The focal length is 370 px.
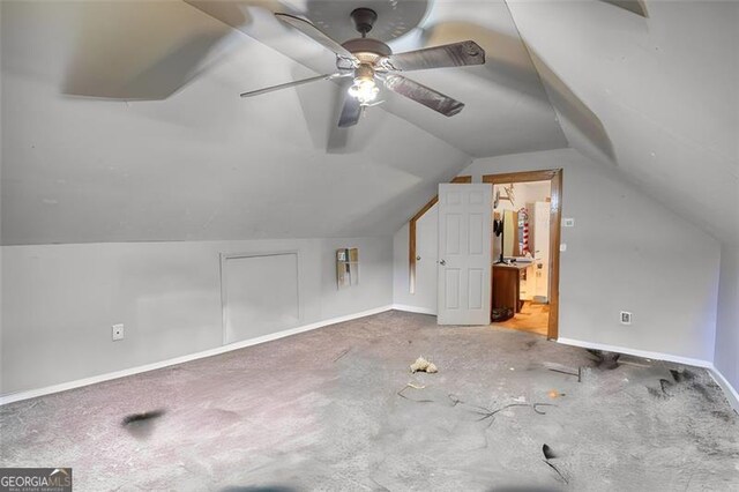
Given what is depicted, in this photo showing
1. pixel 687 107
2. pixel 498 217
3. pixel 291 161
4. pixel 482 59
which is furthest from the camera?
pixel 498 217

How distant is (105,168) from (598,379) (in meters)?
4.32

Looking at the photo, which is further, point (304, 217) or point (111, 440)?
point (304, 217)

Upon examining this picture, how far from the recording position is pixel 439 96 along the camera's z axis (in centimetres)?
224

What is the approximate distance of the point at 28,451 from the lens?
2184mm

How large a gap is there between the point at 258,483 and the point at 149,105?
91.5 inches

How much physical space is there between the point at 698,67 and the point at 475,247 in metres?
3.94

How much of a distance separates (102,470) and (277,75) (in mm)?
2651

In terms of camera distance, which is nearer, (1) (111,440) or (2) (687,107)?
(2) (687,107)

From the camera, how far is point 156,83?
7.27ft

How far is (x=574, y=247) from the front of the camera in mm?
4332

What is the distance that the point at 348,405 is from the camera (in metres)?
2.76

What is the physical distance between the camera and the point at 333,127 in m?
3.33

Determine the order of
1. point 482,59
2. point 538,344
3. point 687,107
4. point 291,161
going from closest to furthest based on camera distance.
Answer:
point 687,107 → point 482,59 → point 291,161 → point 538,344

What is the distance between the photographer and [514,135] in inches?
156

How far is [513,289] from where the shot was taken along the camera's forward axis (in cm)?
559

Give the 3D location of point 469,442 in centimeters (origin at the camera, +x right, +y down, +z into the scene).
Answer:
(62, 123, 229)

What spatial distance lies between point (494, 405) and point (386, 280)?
10.9 feet

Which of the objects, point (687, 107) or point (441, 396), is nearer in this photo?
point (687, 107)

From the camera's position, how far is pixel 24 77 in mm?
1901

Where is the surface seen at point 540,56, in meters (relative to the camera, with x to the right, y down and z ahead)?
(0.93, -1.03, 1.98)

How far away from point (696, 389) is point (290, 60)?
4.13m

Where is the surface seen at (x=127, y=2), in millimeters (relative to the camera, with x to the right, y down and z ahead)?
(-1149, -1155, 1739)
